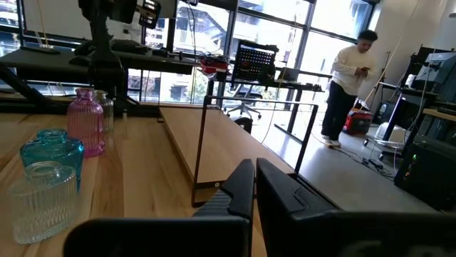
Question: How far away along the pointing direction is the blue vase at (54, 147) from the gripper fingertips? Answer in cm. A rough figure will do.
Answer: 18

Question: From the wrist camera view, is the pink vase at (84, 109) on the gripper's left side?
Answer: Yes.

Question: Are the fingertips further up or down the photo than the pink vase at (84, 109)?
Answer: Down.

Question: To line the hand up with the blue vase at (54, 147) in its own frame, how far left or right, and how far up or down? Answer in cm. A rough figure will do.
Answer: 25 to the left, 8 down

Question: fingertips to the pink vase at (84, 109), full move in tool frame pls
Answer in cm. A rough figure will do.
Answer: 27 to the left, 5 down, 29 forward

